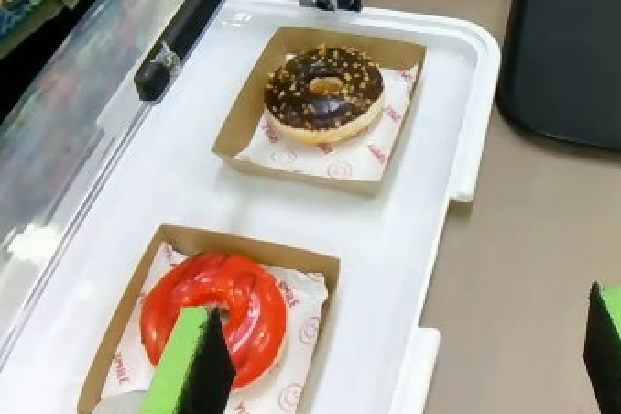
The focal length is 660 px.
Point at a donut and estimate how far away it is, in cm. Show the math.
Location: (325, 94)
Endpoints: (271, 117), (380, 74)
Span in pixels = √((380 − 271)² + (117 − 74)²) = 117 px
Physical span ≈ 9.0 cm
Depth = focal length × physical span ÷ span in pixels = 660 × 9.0 ÷ 117 = 50.8 cm
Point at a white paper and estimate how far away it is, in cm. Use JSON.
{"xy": [264, 409], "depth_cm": 37.2}
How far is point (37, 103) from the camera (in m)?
0.33
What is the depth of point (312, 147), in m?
0.50
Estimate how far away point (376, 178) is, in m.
0.48
